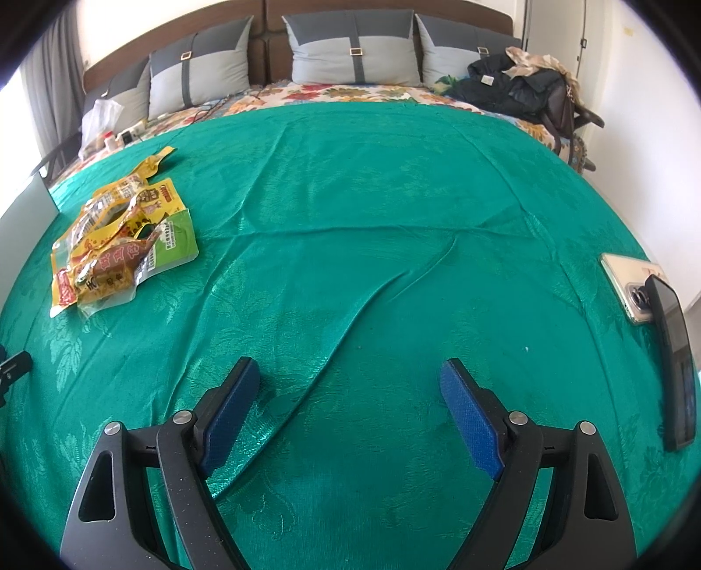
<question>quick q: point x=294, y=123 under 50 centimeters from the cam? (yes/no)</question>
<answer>Yes</answer>
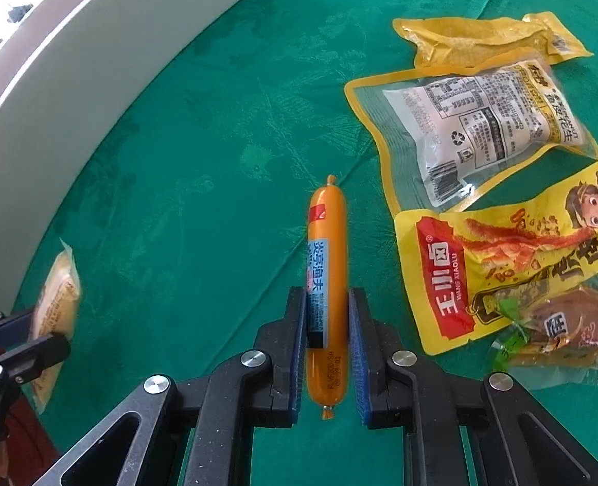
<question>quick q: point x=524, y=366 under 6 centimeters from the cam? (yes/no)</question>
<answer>No</answer>
